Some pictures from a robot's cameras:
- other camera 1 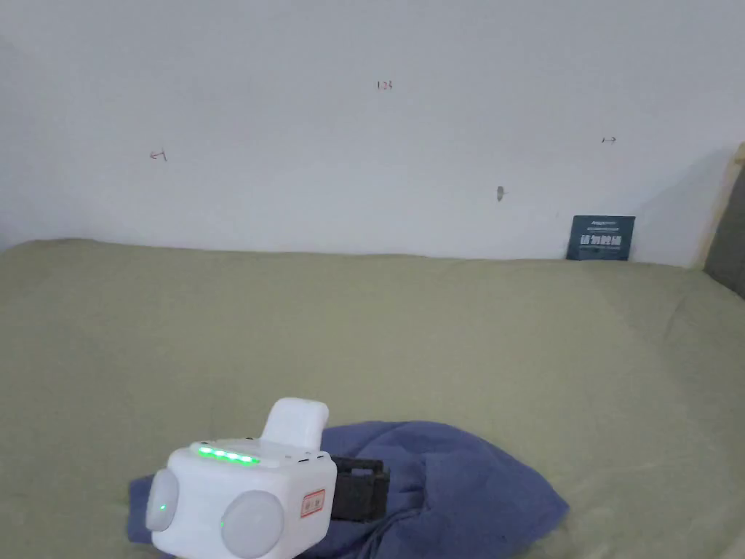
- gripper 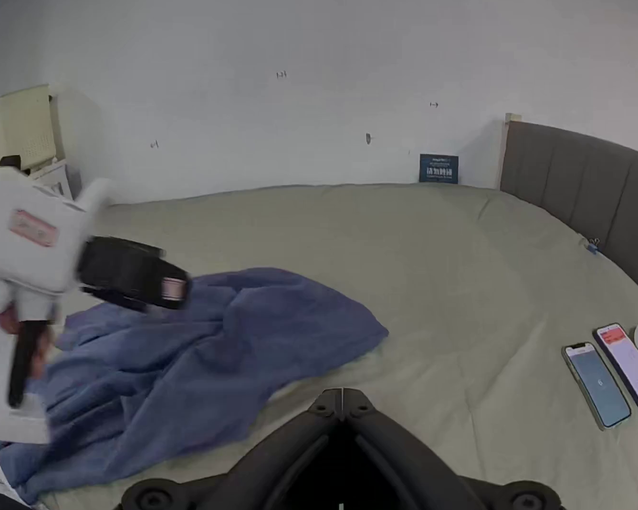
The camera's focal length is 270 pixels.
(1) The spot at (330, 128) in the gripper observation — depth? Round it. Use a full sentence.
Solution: Seen from the camera, the spot at (330, 128) in the gripper observation lies at a depth of 102 cm.
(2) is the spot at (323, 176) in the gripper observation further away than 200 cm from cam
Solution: No
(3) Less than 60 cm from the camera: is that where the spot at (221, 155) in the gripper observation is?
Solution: No
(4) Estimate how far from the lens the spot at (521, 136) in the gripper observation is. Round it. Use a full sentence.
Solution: The estimated depth of the spot at (521, 136) in the gripper observation from the camera is 77 cm.
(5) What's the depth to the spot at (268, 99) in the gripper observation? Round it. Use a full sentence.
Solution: The spot at (268, 99) in the gripper observation appears at a camera distance of 97 cm.
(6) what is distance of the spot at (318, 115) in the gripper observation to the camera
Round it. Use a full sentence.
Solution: Along the camera's viewing axis, the spot at (318, 115) in the gripper observation is 99 cm out.
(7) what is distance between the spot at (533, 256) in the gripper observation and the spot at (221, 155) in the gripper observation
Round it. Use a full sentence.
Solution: The vector from the spot at (533, 256) in the gripper observation to the spot at (221, 155) in the gripper observation has a length of 116 cm.
